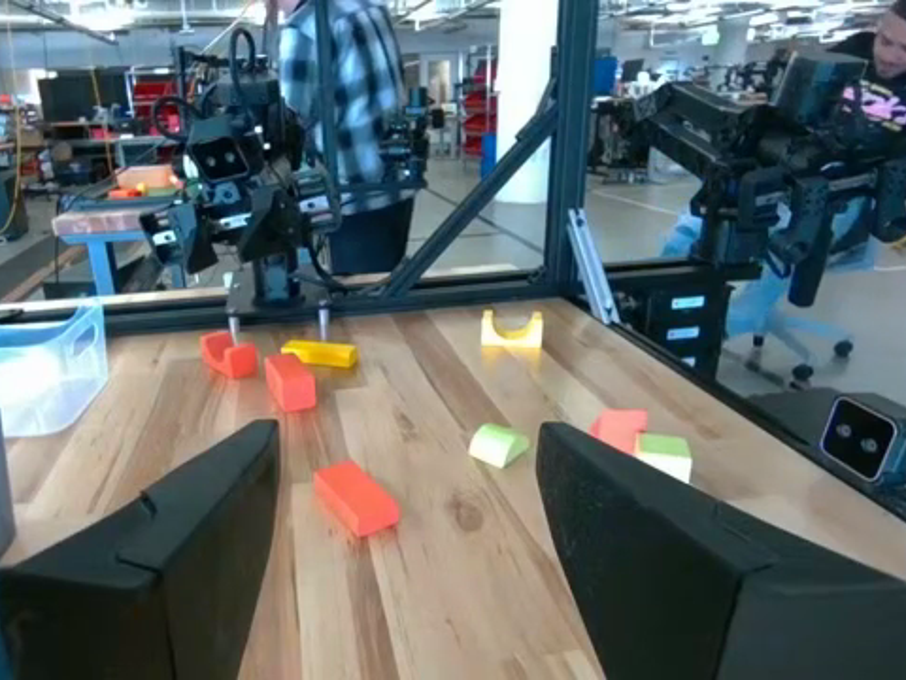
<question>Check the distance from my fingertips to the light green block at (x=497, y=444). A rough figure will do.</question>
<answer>0.34 m.</answer>
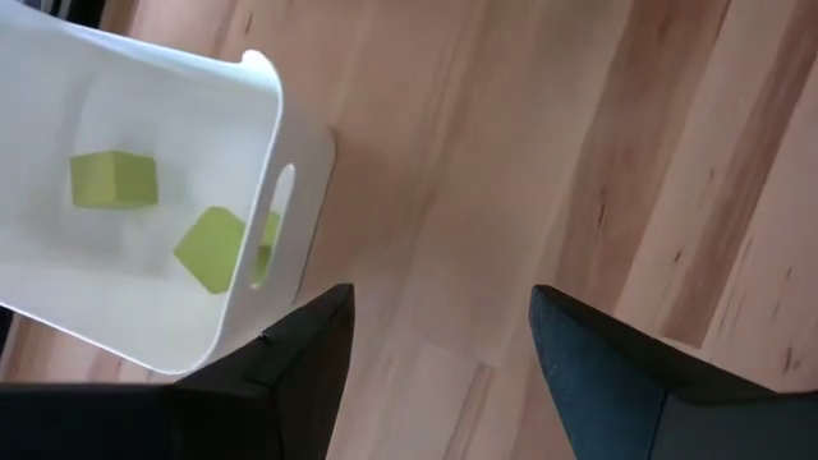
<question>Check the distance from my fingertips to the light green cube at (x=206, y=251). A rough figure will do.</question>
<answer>0.19 m.</answer>
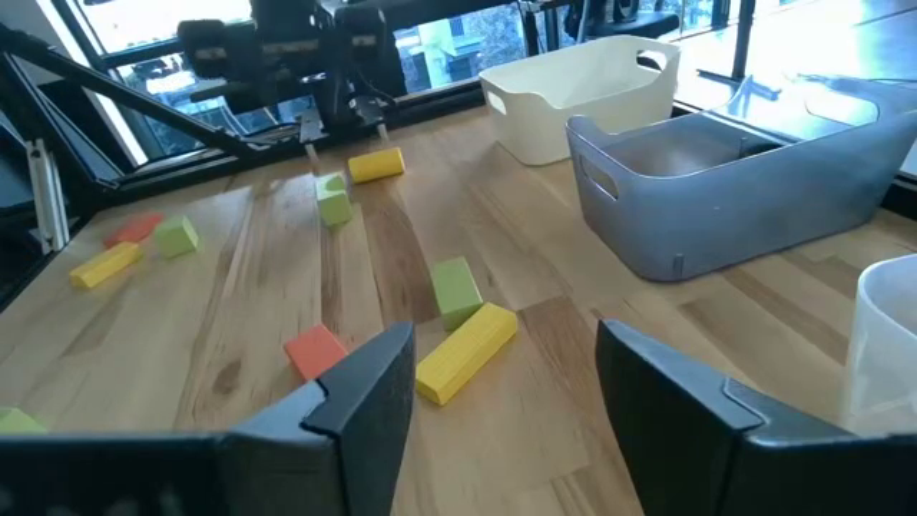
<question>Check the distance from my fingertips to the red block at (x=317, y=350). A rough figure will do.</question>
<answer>0.22 m.</answer>
